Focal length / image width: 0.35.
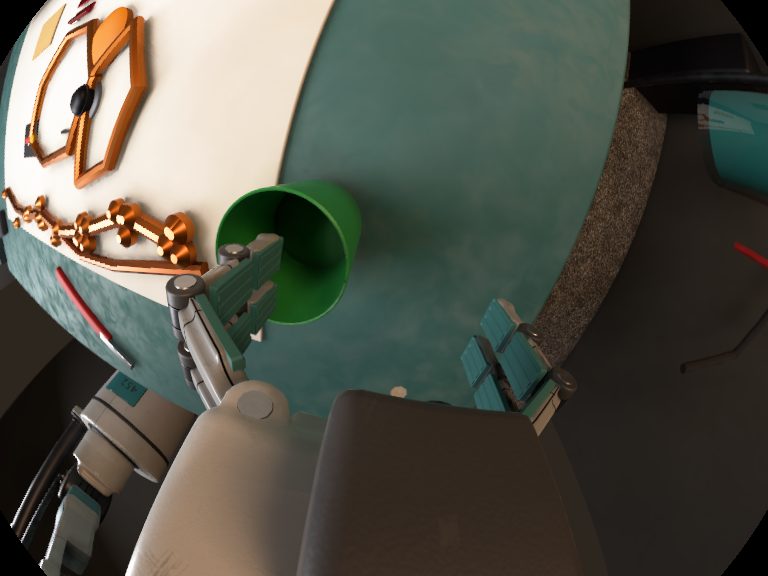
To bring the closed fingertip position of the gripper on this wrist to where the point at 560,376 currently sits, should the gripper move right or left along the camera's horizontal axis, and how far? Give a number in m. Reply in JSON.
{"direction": "right", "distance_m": 0.072}

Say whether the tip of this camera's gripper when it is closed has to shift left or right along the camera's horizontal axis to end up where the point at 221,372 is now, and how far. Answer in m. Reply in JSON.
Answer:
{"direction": "left", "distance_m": 0.039}

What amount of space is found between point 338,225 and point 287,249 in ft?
0.378

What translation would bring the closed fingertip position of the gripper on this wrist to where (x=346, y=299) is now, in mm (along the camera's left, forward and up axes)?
(36, 113, -2)

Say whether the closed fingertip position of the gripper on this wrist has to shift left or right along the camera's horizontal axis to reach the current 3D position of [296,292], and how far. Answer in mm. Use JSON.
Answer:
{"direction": "left", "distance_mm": 65}

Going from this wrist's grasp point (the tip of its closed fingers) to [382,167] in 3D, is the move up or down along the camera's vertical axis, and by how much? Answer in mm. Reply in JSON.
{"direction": "up", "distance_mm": 108}

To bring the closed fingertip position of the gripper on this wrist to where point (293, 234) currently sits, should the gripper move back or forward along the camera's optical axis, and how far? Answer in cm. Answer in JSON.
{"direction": "forward", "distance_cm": 7.4}

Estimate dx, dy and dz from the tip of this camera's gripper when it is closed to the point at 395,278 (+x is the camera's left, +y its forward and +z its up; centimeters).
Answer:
(-1.2, 10.1, 1.8)

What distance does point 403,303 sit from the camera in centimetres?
26.3

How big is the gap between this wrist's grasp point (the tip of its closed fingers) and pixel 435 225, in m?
0.110

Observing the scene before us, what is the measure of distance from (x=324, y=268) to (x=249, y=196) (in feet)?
0.364

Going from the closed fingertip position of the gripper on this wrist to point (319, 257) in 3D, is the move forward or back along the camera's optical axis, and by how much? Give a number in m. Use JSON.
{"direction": "forward", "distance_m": 0.084}

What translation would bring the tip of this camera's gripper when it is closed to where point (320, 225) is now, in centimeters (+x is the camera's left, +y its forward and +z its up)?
(5.3, 7.0, 6.2)

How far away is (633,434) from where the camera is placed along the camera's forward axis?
0.679 metres

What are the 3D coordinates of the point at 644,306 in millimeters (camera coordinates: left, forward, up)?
(-1239, 837, -88)

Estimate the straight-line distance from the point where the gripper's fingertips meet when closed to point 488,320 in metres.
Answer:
0.062

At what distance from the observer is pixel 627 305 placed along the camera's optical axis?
94.8 cm

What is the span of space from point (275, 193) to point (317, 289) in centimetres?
7.9

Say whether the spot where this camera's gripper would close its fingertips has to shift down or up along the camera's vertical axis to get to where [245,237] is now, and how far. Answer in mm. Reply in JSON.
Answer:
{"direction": "up", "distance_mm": 45}

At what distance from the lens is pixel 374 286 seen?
25.5cm
